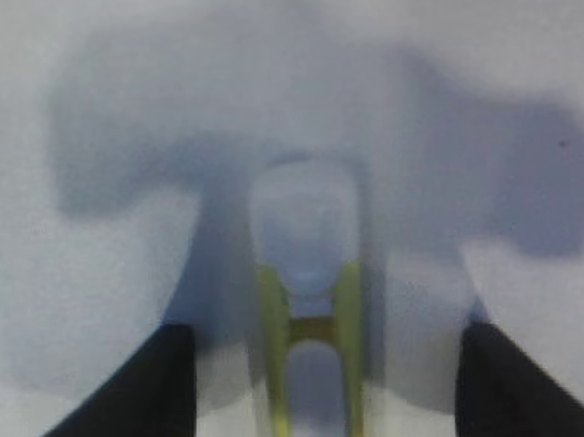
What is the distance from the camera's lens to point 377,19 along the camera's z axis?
0.321 ft

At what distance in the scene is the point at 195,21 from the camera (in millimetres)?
98

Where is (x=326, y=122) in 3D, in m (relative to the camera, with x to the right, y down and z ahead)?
(0.005, -0.014, 0.104)

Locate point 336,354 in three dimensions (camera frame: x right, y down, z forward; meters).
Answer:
(0.007, 0.020, 0.108)

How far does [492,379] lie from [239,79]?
54 mm

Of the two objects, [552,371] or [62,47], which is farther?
[552,371]

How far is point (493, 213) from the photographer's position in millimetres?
110

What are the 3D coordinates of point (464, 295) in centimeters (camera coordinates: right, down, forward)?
(2.8, 1.2, 11.6)

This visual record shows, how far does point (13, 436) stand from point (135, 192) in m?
0.052

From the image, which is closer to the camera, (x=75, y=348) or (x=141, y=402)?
(x=141, y=402)

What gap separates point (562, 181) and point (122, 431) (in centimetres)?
7.1

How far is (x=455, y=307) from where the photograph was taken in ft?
0.384

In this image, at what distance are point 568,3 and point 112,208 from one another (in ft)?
0.236

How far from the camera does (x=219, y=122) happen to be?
104mm

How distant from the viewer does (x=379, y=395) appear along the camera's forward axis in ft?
0.407

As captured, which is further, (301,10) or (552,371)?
(552,371)

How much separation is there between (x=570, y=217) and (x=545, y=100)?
0.064 feet

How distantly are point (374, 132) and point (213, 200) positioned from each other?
0.086 ft

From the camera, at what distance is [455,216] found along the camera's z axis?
0.110 m

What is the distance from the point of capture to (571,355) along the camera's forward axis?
0.121 m

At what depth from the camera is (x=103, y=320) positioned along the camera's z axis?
0.118 metres
